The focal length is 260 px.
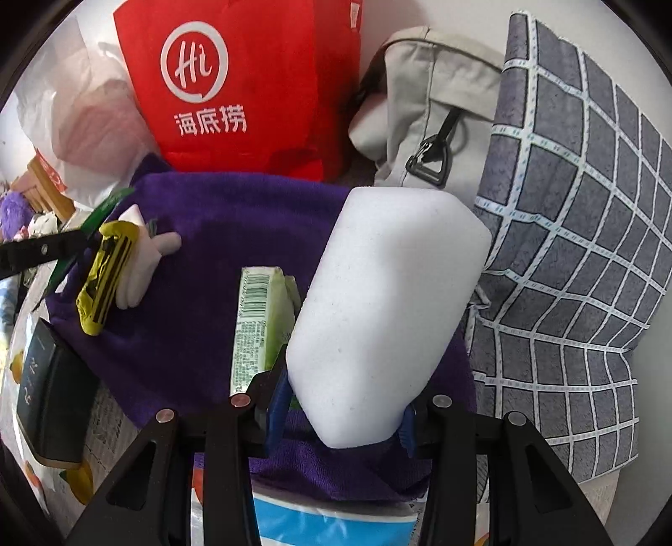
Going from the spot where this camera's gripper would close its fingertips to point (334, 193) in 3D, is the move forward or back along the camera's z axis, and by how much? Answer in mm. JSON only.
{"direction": "forward", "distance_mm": 76}

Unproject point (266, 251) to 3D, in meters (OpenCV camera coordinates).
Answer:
(-0.064, -0.029, 0.210)

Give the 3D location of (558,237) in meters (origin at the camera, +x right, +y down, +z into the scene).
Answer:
(0.130, -0.029, 0.112)

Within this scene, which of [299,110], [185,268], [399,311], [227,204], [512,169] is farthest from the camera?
[227,204]

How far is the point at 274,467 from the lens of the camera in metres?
0.101

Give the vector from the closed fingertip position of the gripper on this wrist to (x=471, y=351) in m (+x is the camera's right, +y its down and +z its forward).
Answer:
(0.078, 0.004, 0.010)

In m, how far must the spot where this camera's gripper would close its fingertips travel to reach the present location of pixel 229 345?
0.090

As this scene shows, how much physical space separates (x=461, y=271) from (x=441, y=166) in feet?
0.426

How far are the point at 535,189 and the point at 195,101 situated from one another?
0.272 m

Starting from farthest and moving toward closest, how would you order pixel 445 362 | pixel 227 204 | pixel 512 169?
pixel 227 204
pixel 445 362
pixel 512 169

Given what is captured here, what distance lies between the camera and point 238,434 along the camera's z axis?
6.1 cm

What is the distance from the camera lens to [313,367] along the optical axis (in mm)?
85

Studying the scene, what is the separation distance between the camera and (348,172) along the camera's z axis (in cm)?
25.4

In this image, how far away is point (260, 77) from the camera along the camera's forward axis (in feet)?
0.466

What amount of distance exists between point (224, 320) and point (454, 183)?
0.653 ft

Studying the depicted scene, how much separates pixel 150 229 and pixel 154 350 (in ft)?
0.457

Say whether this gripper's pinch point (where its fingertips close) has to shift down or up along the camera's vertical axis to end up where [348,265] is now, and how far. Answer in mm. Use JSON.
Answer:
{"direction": "up", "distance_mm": 43}

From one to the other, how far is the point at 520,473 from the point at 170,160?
1.275 ft

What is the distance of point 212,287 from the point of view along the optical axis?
19.4 centimetres

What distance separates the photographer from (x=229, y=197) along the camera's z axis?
8.92 inches

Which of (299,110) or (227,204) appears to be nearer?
(299,110)

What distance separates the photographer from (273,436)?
0.225 feet

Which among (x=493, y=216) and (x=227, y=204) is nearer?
(x=493, y=216)

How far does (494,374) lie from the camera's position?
14.1cm

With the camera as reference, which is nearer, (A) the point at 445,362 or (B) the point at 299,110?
(A) the point at 445,362

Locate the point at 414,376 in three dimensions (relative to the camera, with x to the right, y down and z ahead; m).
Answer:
(0.023, 0.029, 0.076)

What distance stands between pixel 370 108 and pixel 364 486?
0.263 m
